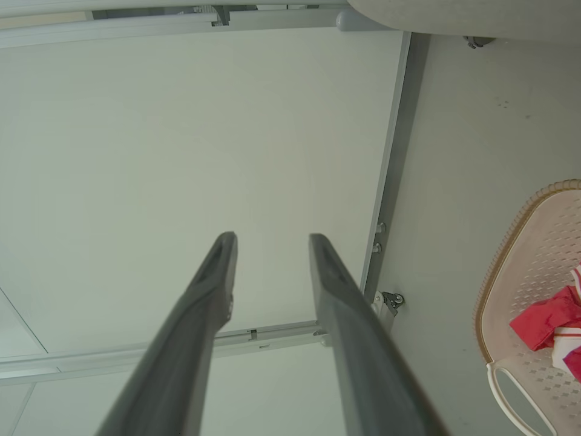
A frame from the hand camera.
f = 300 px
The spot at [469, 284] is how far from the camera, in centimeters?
That's 69.3 centimeters.
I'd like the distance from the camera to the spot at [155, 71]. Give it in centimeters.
Approximately 65.6 centimeters.
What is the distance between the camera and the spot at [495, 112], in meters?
Approximately 0.603 meters.
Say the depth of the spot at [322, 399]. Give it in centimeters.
It's 93.1 centimeters away.
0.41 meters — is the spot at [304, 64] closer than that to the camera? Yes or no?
No
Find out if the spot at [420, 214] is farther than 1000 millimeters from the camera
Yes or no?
No
